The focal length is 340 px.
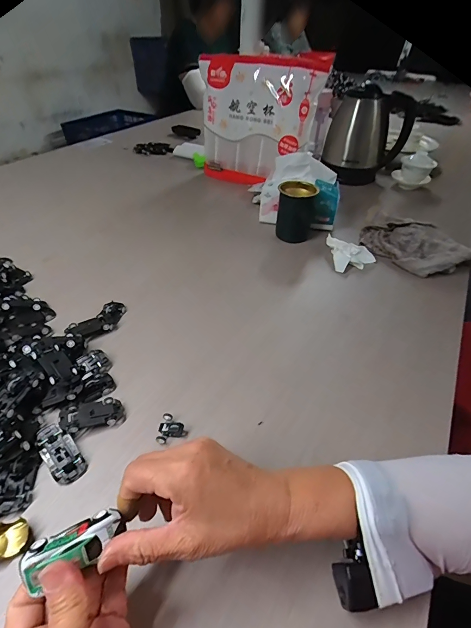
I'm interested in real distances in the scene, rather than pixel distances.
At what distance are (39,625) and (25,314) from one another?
38.8cm

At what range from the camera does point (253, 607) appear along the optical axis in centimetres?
27.0

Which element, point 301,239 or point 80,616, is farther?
point 301,239

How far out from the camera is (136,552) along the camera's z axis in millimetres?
227

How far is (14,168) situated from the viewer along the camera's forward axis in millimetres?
1095

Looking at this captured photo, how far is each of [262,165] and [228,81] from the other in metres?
0.204

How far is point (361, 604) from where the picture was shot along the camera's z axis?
0.833 feet

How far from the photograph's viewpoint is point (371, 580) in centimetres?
25.4

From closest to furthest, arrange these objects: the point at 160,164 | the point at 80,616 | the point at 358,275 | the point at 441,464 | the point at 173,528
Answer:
the point at 80,616, the point at 173,528, the point at 441,464, the point at 358,275, the point at 160,164

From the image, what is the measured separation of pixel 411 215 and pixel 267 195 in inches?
16.40

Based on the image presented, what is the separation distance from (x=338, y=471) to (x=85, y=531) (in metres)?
0.198

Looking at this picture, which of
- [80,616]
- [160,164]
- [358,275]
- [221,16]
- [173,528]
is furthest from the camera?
[221,16]

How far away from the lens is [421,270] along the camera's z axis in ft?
1.984

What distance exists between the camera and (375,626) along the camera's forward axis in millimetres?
261

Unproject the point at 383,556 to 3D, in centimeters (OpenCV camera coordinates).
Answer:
(11.0, 18.0, 25.3)

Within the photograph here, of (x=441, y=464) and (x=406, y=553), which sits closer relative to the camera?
(x=406, y=553)

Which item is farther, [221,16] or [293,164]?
[221,16]

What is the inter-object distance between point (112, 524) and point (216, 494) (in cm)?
7.6

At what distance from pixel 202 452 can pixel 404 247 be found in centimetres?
56.8

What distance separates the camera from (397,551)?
255mm

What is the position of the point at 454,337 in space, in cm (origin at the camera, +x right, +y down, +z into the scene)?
(39.7, 4.2, 61.7)

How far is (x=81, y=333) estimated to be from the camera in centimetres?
47.2

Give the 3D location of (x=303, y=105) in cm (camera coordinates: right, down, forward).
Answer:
(15.7, -48.2, 79.0)
